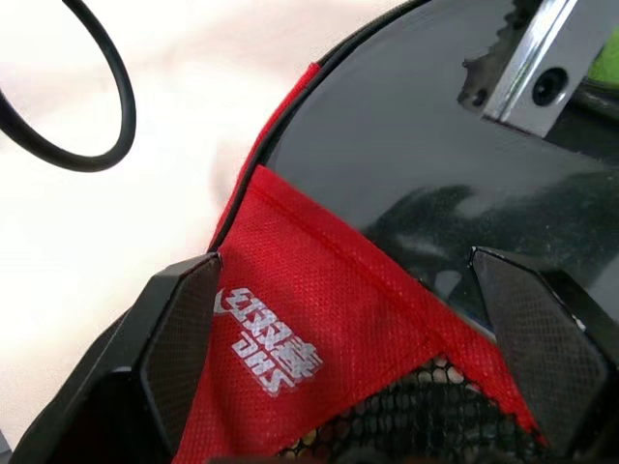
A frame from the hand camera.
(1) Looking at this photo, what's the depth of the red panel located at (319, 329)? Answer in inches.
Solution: 3.8 in.
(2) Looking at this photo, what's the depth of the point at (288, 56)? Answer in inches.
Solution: 6.9 in.
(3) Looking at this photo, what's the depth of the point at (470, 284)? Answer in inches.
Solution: 4.0 in.
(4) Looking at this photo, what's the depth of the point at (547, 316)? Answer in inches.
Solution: 2.8 in.
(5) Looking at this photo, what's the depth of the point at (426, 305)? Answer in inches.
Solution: 3.7 in.
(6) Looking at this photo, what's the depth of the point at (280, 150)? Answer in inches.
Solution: 5.2 in.
